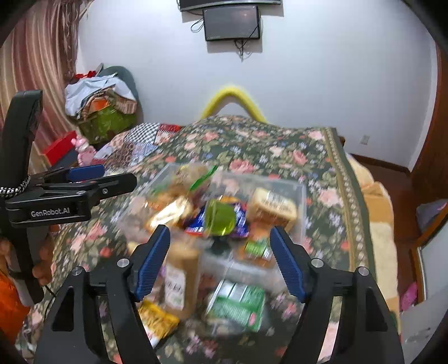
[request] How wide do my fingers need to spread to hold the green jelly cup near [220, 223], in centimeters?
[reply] About 4.2 cm
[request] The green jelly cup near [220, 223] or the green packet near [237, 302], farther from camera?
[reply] The green jelly cup
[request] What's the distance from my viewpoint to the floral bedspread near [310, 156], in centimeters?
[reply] About 43.7 cm
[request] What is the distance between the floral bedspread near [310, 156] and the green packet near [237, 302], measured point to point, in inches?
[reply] About 16.5 in
